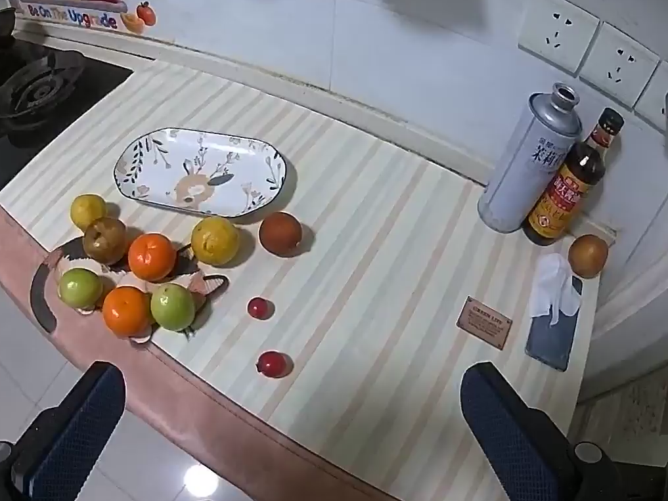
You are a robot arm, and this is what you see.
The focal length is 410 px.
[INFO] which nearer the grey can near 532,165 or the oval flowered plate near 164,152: grey can
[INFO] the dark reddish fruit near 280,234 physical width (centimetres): 5.7
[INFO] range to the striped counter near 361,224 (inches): 22.5
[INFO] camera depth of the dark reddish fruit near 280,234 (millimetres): 511
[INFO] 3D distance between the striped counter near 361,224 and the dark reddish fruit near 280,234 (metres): 0.129
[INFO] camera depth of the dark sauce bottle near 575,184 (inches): 17.2
